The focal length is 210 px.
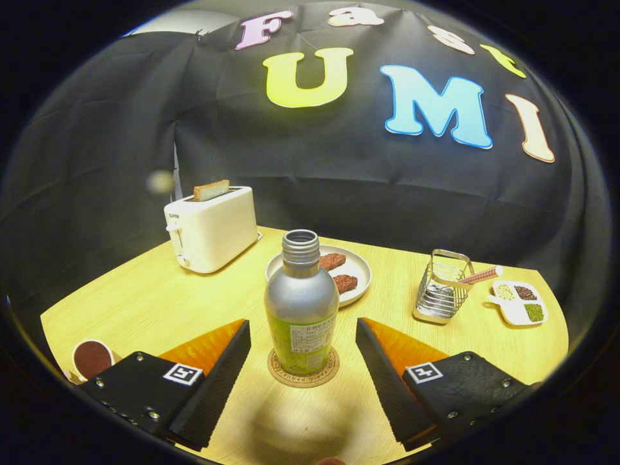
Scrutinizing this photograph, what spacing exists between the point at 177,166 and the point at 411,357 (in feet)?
3.707

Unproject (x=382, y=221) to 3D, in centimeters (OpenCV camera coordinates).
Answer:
(20.7, -3.6, 58.0)

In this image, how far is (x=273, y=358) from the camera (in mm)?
223

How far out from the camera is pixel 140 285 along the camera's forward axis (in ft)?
1.227

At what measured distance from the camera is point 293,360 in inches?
6.64

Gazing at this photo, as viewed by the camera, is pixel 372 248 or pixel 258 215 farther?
pixel 258 215

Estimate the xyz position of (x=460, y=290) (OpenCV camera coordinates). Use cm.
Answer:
(21.8, 9.3, 23.6)

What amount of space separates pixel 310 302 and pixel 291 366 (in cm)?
11.8

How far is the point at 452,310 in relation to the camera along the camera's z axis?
24.1 centimetres

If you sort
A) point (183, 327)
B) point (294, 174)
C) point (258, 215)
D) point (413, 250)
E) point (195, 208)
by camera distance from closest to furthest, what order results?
1. point (183, 327)
2. point (195, 208)
3. point (413, 250)
4. point (294, 174)
5. point (258, 215)

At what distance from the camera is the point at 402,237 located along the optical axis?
0.570 m

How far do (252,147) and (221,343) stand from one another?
707 mm

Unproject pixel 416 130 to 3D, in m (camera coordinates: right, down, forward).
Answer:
(0.278, -0.310, 0.441)

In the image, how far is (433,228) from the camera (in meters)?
0.524

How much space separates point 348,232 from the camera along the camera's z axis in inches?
25.02

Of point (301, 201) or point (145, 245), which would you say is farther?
point (145, 245)

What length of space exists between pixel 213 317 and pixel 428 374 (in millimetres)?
327

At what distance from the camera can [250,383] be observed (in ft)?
0.598

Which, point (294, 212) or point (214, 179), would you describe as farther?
point (214, 179)

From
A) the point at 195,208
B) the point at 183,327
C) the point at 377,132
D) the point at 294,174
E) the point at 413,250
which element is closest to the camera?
the point at 183,327

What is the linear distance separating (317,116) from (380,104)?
188 mm

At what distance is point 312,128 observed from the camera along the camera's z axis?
55.6 cm

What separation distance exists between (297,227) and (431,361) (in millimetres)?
646
